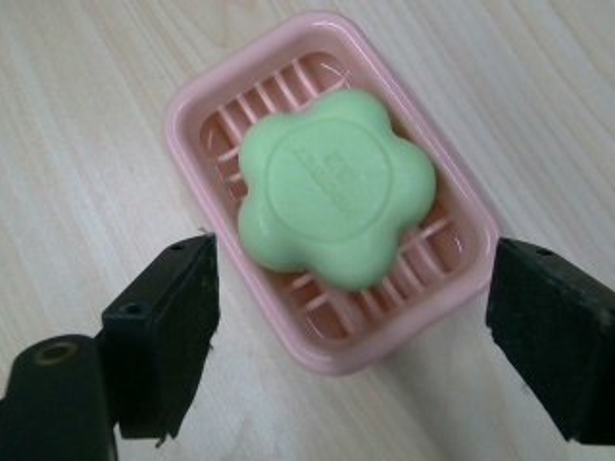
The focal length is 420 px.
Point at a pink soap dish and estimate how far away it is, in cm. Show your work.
Pixel: (339, 327)
Edges: (241, 52), (420, 330)
Apparent span = √((420 - 241)² + (330 - 52)²) = 331 px
Actual span ≈ 11.9 cm
Depth = focal length · actual span / apparent span = 420 · 11.9 / 331 = 15.1 cm
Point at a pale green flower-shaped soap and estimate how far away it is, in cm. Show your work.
Pixel: (339, 177)
Edges: (239, 160), (427, 209)
Apparent span = √((427 - 239)² + (209 - 160)²) = 194 px
Actual span ≈ 6.1 cm
Depth = focal length · actual span / apparent span = 420 · 6.1 / 194 = 13.2 cm
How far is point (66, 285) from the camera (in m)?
0.19
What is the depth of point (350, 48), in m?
0.15
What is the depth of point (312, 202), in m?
0.13
